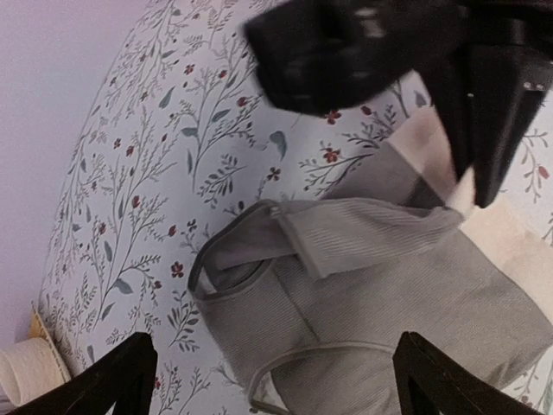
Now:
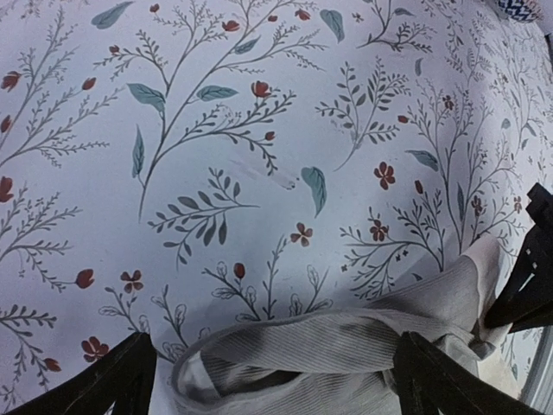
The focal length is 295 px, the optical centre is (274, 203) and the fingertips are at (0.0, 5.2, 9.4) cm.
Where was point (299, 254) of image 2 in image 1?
[273, 187]
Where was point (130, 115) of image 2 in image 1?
[183, 145]
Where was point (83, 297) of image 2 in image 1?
[171, 242]
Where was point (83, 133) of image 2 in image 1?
[165, 162]
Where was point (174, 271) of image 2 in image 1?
[210, 214]
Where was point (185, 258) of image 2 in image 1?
[214, 205]
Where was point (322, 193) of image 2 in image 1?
[284, 144]
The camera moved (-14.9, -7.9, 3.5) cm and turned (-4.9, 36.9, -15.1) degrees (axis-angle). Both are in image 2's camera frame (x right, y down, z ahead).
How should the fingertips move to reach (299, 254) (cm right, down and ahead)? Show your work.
In image 1: (273, 187)
Lens distortion: small
With the camera's turn undone = (273, 187) rotated by (4.9, -36.9, 15.1) degrees = (63, 124)
Shift in x = 63 − 299 = -236 px
Pixels from centre = 63 − 274 = -211 px
Depth = (focal length × move right − pixels from centre × move ahead) / shift = (295 × (-14.9) − (-211) × 3.5) / (-236) = (-4395.5 − (-738.5)) / (-236) = -3657 / (-236) = 15.5 cm
Right of the camera = (x − centre x) × depth / focal length = (299 − 274) × 15.5 / 295 = 1.3 cm
Down from the camera = (y − centre y) × depth / focal length = (254 − 203) × 15.5 / 295 = 2.7 cm
From the fingertips = (right, down, depth) − fingertips = (1.3, 2.7, 15.5) − (0.0, 5.2, 9.4) = (1.3, -2.5, 6.1) cm
Would the fingertips close on that exact spot? no
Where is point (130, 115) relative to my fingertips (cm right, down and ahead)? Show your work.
In image 1: (183, 145)
Lens distortion: large, but it mostly cancels out here
With the camera's turn undone = (183, 145) rotated by (4.9, -36.9, 15.1) degrees = (-95, 2)
Shift in x = -95 − 130 = -225 px
Pixels from centre = -95 − 274 = -369 px
Depth = (focal length × move right − pixels from centre × move ahead) / shift = (295 × (-14.9) − (-369) × 3.5) / (-225) = (-4395.5 − (-1291.5)) / (-225) = -3104 / (-225) = 13.8 cm
Right of the camera ≈ -7.6 cm
Down from the camera ≈ -4.7 cm
From the fingertips = (right, down, depth) − fingertips = (-7.6, -4.7, 13.8) − (0.0, 5.2, 9.4) = (-7.6, -9.9, 4.4) cm
Would the fingertips close on that exact spot? no
